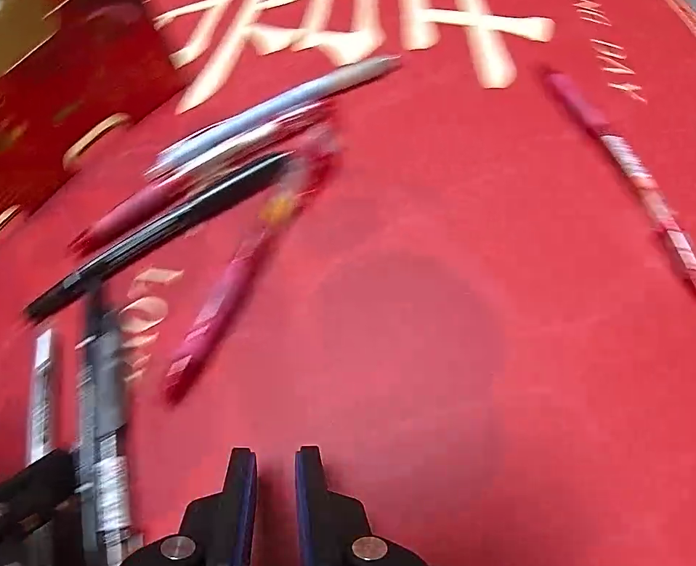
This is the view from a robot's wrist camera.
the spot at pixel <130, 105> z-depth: 221 mm
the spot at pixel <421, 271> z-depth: 160 mm
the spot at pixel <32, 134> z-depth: 183 mm
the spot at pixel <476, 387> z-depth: 137 mm
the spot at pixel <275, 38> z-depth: 255 mm
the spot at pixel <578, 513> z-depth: 113 mm
